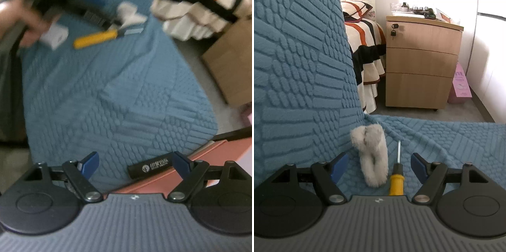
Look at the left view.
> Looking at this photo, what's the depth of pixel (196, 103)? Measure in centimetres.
Roughly 28.4 cm
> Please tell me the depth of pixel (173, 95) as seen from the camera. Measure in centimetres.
Roughly 27.9 cm
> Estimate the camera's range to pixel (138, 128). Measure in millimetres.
Roughly 254 mm
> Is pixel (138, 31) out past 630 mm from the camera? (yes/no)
No
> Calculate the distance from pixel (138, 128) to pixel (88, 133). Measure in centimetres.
Roughly 8.7 cm
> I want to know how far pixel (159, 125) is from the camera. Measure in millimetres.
Roughly 261 mm
